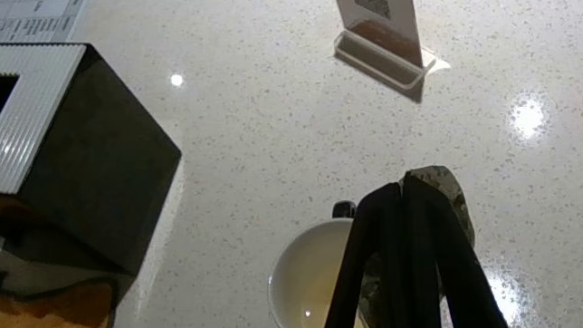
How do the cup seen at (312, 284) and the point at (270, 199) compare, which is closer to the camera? the cup seen at (312, 284)
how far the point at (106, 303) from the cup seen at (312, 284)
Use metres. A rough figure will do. roughly 0.22 metres
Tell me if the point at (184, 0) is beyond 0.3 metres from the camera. yes
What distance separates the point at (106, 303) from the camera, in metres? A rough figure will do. roughly 0.52 metres
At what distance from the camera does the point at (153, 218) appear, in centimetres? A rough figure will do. roughly 55 centimetres
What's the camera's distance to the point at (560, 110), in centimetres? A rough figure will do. roughly 48 centimetres
